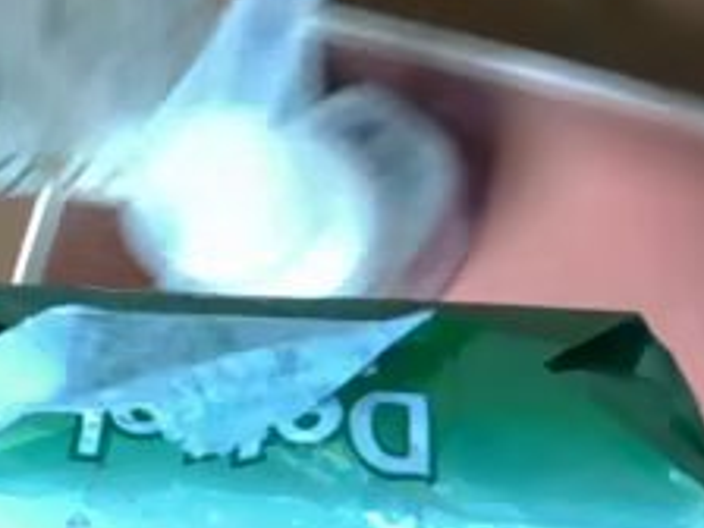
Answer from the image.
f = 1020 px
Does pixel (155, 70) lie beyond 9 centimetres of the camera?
yes

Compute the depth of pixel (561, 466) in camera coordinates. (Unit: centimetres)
roughly 6.2 centimetres

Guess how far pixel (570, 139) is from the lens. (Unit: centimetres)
roughly 33.1 centimetres

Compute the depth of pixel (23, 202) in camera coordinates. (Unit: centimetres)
roughly 35.8 centimetres

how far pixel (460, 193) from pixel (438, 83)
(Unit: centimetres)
roughly 4.3 centimetres

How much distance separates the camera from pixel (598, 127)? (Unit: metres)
roughly 0.330 metres

